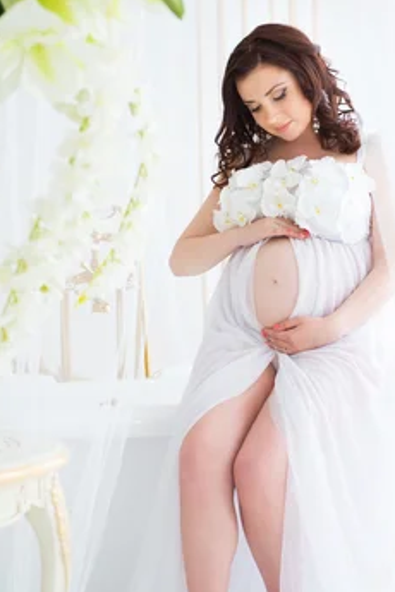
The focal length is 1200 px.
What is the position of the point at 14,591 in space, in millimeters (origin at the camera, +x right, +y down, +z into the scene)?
(-369, 597, 2433)

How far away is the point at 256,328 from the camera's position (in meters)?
2.72

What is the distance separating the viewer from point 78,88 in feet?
4.40

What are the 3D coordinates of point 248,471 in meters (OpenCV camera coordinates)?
(0.10, 0.36, 2.46)

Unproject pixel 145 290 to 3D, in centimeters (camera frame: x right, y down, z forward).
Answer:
(-13, -1, 309)

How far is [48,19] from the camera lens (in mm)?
1262

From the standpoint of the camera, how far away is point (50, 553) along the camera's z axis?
5.93 ft

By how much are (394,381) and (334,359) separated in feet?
0.47

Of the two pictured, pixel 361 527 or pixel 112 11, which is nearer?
pixel 112 11

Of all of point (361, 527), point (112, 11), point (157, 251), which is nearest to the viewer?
point (112, 11)

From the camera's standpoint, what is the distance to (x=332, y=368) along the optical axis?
8.37 feet

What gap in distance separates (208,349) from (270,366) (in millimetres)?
147

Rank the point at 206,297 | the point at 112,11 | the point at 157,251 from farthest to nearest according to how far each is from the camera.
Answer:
the point at 206,297
the point at 157,251
the point at 112,11

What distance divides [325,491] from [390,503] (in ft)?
0.56

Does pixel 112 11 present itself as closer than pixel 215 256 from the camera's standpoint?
Yes

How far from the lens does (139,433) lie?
273 cm

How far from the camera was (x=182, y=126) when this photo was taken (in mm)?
3443

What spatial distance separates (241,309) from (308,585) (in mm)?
675

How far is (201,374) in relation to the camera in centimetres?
266

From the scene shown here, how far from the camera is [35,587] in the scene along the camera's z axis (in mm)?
2545

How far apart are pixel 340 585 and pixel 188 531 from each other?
0.33 m

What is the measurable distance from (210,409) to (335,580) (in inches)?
17.6
